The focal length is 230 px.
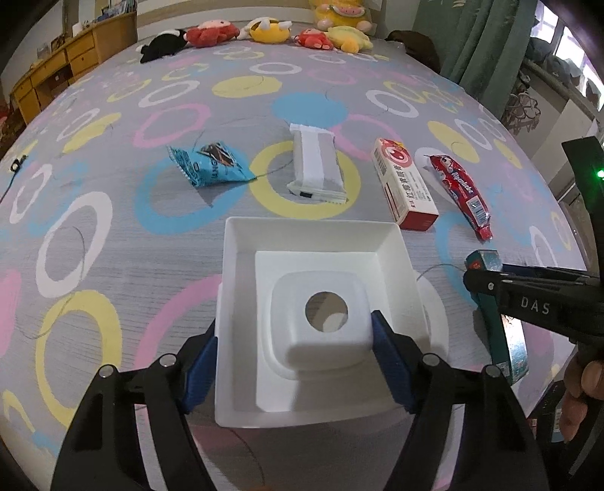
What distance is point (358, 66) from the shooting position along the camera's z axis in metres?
0.44

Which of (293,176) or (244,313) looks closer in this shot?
(244,313)

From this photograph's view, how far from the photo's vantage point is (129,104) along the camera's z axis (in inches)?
10.02

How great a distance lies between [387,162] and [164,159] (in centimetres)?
21.2

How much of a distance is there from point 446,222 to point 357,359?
0.17 metres

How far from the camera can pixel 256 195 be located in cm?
17.4

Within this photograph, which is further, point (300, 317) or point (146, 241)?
point (146, 241)

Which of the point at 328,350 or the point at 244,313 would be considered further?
the point at 244,313

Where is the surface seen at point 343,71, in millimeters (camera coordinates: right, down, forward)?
(97, -401, 388)

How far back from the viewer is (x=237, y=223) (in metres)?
0.12

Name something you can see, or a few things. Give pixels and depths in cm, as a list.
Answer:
- blue snack wrapper (211, 162): 15.3 cm
- grey sheet (158, 264): 13.4 cm
- red-and-white carton (404, 181): 17.5 cm
- white wrapped bar (315, 166): 18.1 cm
- white square bin (241, 264): 13.3 cm
- red candy wrapper (460, 188): 19.6 cm

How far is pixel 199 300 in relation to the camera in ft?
0.42

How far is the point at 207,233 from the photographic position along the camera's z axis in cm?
15.1

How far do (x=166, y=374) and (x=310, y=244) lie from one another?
10.5 centimetres

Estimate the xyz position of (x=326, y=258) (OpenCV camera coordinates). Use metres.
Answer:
(0.017, 0.003, 0.143)

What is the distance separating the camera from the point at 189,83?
29.2 centimetres

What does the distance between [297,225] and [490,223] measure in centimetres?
24.3

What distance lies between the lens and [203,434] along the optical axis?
88 mm
